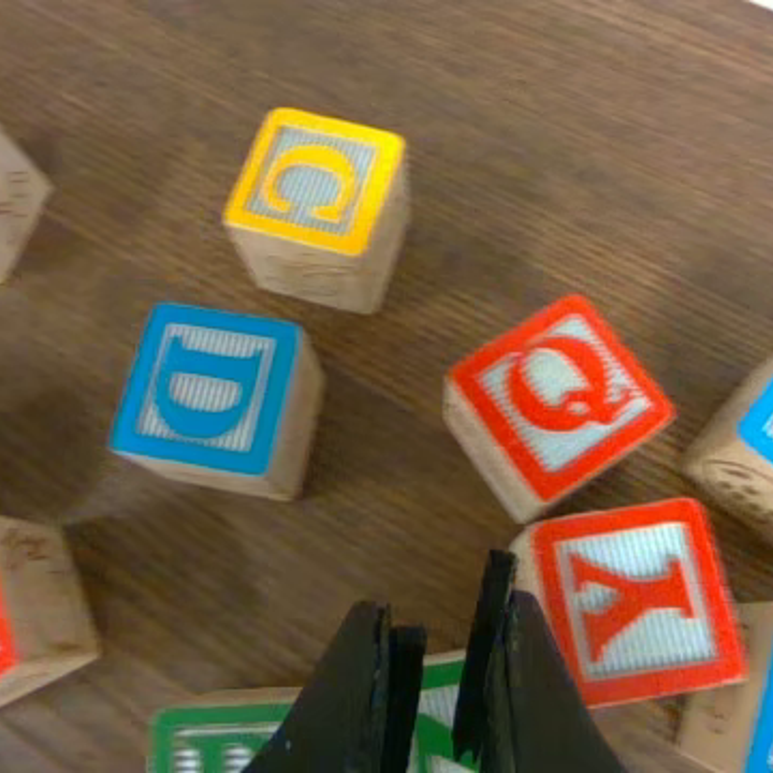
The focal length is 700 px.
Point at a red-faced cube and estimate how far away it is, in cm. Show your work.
Pixel: (617, 567)
Opposite edges: (610, 511), (644, 699)
Span in the image = √((644 - 610)² + (699 - 511)²) = 191 px
True span ≈ 3.0 cm
Distance from the camera = focal length · true span / span in the image = 700 · 3.0 / 191 = 11.0 cm
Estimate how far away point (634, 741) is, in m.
0.135
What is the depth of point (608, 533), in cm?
11.8
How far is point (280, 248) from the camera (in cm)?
14.4
